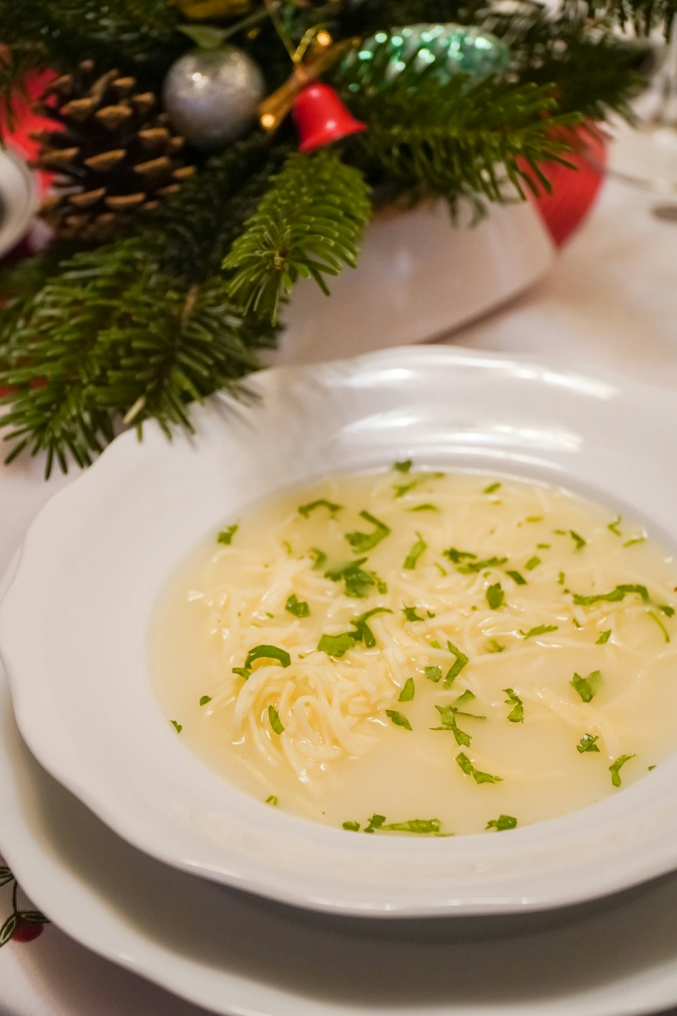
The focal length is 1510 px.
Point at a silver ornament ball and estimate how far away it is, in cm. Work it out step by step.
Pixel: (213, 95)
Opposite edges: (183, 134), (246, 53)
Size in pixels = sqrt((246 - 183)^2 + (134 - 53)^2) = 103 px
True size: about 3.5 cm
Depth = focal length * true size / size in pixels = 1510 * 3.5 / 103 = 51.3 cm
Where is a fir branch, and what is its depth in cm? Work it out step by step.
Pixel: (463, 135)
Opposite edges: (361, 135), (569, 147)
Size in pixels = sqrt((569 - 361)^2 + (147 - 135)^2) = 208 px
True size: about 6.8 cm
Depth = focal length * true size / size in pixels = 1510 * 6.8 / 208 = 49.4 cm
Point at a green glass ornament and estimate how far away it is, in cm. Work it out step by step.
Pixel: (423, 57)
Opposite edges: (338, 67), (506, 47)
Size in pixels = sqrt((506 - 338)^2 + (67 - 47)^2) = 169 px
True size: about 5.8 cm
Depth = focal length * true size / size in pixels = 1510 * 5.8 / 169 = 51.8 cm
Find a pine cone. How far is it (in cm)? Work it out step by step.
Pixel: (105, 154)
Opposite edges: (91, 60), (109, 237)
Size in pixels = sqrt((109 - 91)^2 + (237 - 60)^2) = 178 px
True size: about 6.1 cm
Depth = focal length * true size / size in pixels = 1510 * 6.1 / 178 = 51.7 cm
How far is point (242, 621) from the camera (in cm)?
45.1
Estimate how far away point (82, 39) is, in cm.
51.1
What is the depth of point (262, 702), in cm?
42.8
